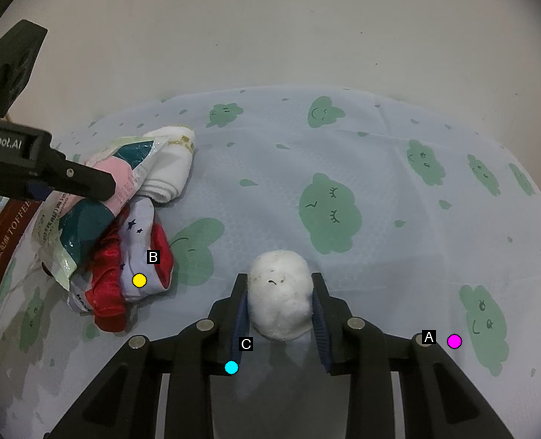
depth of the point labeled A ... 8.6 centimeters
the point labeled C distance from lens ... 6.3 centimeters
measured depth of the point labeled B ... 11.1 centimeters
